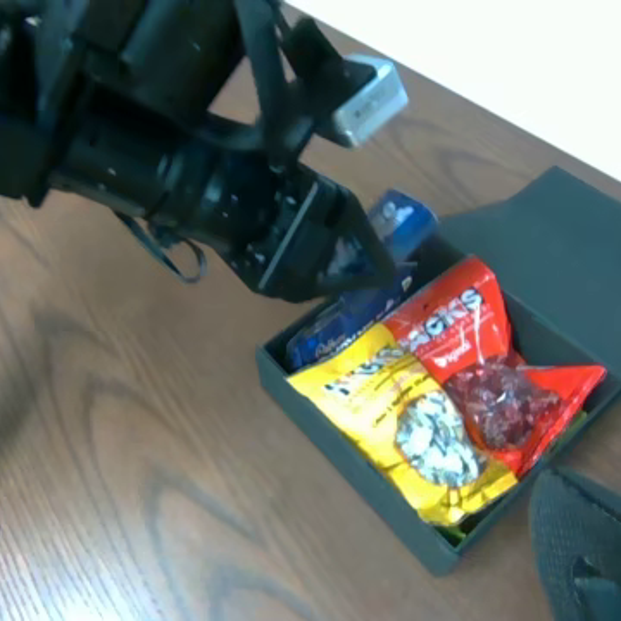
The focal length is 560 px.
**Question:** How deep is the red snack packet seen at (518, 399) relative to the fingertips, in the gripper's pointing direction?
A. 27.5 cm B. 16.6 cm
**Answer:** A

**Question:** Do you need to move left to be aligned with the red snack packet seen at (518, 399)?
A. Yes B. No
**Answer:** B

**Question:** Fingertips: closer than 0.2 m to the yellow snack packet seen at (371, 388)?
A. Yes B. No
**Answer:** B

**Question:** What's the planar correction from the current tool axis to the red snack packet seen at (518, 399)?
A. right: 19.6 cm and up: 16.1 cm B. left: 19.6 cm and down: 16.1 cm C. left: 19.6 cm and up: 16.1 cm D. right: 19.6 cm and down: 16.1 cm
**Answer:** D

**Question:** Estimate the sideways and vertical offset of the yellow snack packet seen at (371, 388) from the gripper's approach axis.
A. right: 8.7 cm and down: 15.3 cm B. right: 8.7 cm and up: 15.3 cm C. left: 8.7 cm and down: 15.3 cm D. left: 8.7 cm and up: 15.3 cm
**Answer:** A

